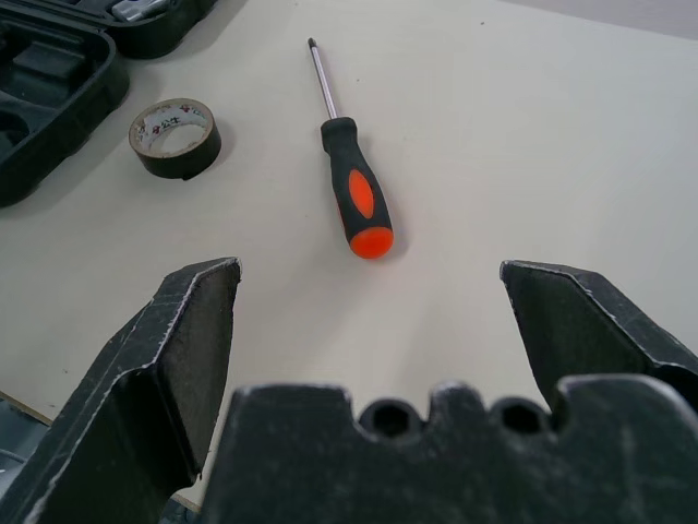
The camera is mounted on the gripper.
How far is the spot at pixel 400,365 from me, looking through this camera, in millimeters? 198 millimeters
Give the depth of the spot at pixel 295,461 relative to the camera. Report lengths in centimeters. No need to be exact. 4 centimeters
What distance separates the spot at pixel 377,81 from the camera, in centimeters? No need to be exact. 29 centimeters
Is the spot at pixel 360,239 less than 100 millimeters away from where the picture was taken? no
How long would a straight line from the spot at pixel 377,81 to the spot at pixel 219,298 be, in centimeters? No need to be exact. 25 centimeters
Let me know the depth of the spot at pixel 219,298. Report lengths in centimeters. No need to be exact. 9 centimeters
